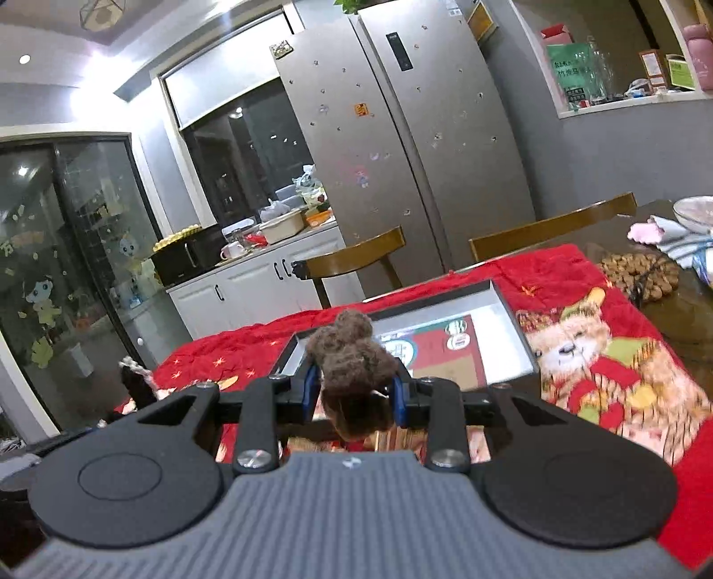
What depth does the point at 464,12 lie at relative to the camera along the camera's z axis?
1219mm

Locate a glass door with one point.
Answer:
(67, 276)

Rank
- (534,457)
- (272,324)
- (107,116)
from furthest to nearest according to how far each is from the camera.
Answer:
(107,116)
(272,324)
(534,457)

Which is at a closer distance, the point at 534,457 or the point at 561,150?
the point at 534,457

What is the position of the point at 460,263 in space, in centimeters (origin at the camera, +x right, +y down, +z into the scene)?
(51.5, -9.4, 154.3)

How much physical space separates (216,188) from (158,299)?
97.8cm

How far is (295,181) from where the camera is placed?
211.4 centimetres

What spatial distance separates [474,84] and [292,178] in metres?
1.445

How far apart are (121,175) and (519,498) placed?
9.406 feet

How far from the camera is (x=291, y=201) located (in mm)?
2154

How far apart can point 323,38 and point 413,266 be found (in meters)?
1.189

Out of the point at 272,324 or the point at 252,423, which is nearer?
the point at 252,423

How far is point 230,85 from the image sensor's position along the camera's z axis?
2.059 metres

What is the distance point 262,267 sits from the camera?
2.031 meters

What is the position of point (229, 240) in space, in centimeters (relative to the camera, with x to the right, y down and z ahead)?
(-90.0, -30.9, 230.5)

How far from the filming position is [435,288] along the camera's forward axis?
23.21 inches

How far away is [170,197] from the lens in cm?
234.5

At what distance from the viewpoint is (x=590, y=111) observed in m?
0.780
